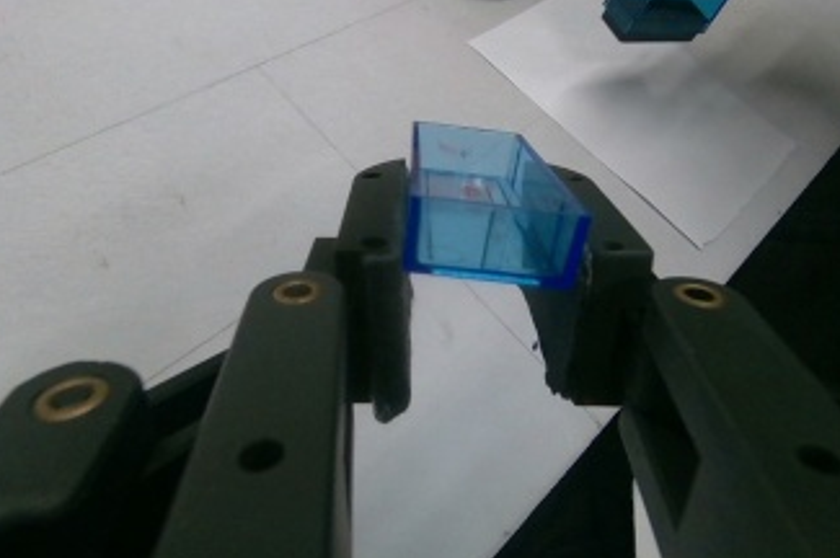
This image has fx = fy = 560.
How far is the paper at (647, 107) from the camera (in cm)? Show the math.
Physical size ≈ 14.5 cm
Edges: (536, 8), (748, 197)
Size in the image = √((748 - 536)² + (197 - 8)²) = 284 px
Depth = focal length · physical size / size in the image = 560 · 14.5 / 284 = 28.6 cm
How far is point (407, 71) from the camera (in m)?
0.256
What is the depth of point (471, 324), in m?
0.202
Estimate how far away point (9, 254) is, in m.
0.178
